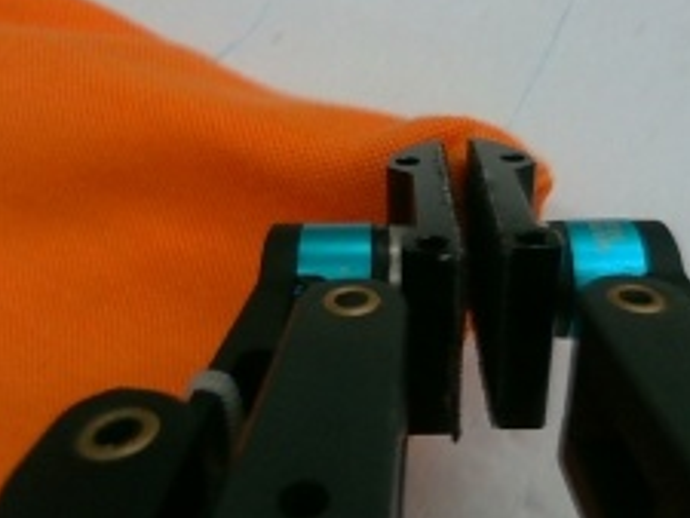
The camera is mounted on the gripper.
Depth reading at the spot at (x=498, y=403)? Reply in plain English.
The estimated depth of the spot at (x=498, y=403) from the camera is 91 millimetres.

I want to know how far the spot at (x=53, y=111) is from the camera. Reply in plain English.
Relative to the camera, the spot at (x=53, y=111) sits at a depth of 129 millimetres.

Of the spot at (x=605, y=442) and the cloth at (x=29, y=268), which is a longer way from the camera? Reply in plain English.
Of the spot at (x=605, y=442) and the cloth at (x=29, y=268), the camera is farther from the cloth at (x=29, y=268).

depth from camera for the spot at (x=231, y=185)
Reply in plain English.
Looking through the camera, the spot at (x=231, y=185) is about 128 millimetres away.

